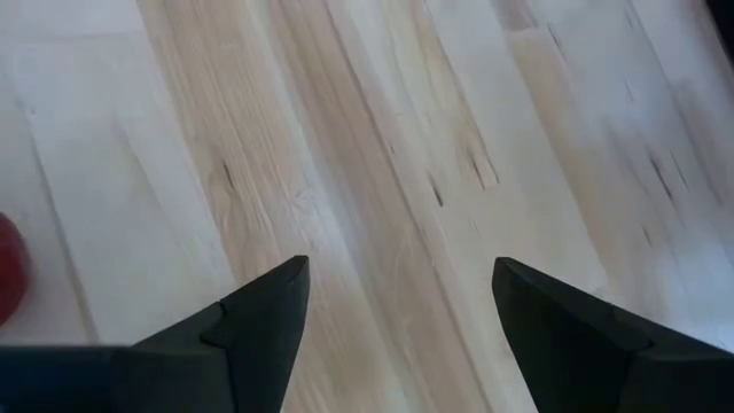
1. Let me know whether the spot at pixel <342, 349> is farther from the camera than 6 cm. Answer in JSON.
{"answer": true}
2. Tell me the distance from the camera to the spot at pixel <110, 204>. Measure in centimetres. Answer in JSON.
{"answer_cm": 12.6}
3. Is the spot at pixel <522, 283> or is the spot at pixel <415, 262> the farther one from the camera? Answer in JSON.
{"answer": "spot at pixel <415, 262>"}
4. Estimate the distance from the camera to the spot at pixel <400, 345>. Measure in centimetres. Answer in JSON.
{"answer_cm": 15.3}
